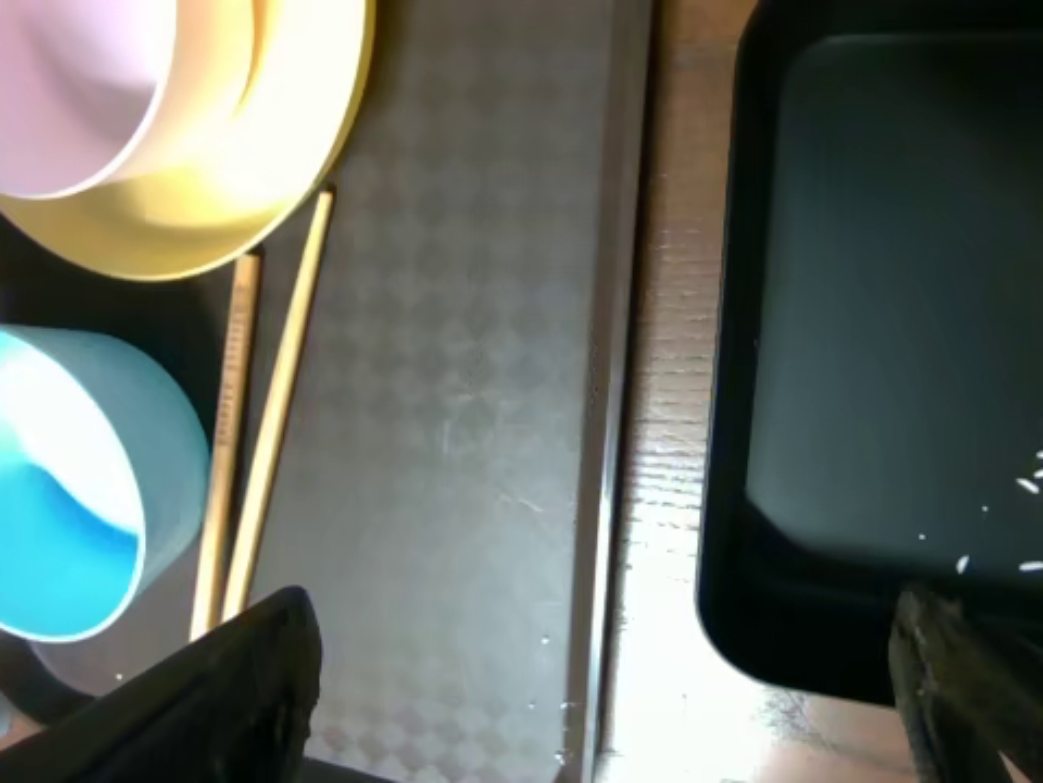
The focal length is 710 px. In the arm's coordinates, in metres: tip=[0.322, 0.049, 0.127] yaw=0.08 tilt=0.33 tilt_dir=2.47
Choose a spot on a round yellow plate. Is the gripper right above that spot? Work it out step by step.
Round yellow plate: pixel (166, 225)
Where the gripper would land: (697, 413)
Error right in the image ~ -0.192 m
Error up in the image ~ 0.060 m
Image right, in the arm's axes = (cos(yaw), sin(yaw)) = (cos(0.08), sin(0.08)) = (0.997, 0.080)
Image up, in the arm's axes = (-sin(yaw), cos(yaw)) = (-0.080, 0.997)
Move = error right * image right + error up * image up = -0.192 * (0.997, 0.080) + 0.060 * (-0.080, 0.997) = (-0.196, 0.044) m
Goal = tip + move = (0.322, 0.049) + (-0.196, 0.044) = (0.126, 0.093) m
Length of the move = sqrt((-0.196)**2 + 0.044**2) = 0.201 m
Lined up (within 0.02 m)? 0.201 >= 0.02, so no
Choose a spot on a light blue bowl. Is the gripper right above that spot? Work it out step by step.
Light blue bowl: pixel (55, 442)
Where the gripper would land: (697, 413)
Error right in the image ~ -0.268 m
Error up in the image ~ -0.030 m
Image right, in the arm's axes = (cos(yaw), sin(yaw)) = (cos(0.08), sin(0.08)) = (0.997, 0.080)
Image up, in the arm's axes = (-sin(yaw), cos(yaw)) = (-0.080, 0.997)
Move = error right * image right + error up * image up = -0.268 * (0.997, 0.080) + (-0.030) * (-0.080, 0.997) = (-0.265, -0.051) m
Goal = tip + move = (0.322, 0.049) + (-0.265, -0.051) = (0.057, -0.002) m
Length of the move = sqrt((-0.265)**2 + (-0.051)**2) = 0.270 m
Lined up (within 0.02 m)? 0.270 >= 0.02, so no
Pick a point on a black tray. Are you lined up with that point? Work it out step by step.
Black tray: pixel (991, 144)
Where the gripper would land: (697, 413)
Error right in the image ~ 0.076 m
Error up in the image ~ 0.080 m
Image right, in the arm's axes = (cos(yaw), sin(yaw)) = (cos(0.08), sin(0.08)) = (0.997, 0.080)
Image up, in the arm's axes = (-sin(yaw), cos(yaw)) = (-0.080, 0.997)
Move = error right * image right + error up * image up = 0.076 * (0.997, 0.080) + 0.080 * (-0.080, 0.997) = (0.069, 0.086) m
Goal = tip + move = (0.322, 0.049) + (0.069, 0.086) = (0.391, 0.135) m
Length of the move = sqrt(0.069**2 + 0.086**2) = 0.110 m
Lined up (within 0.02 m)? 0.110 >= 0.02, so no
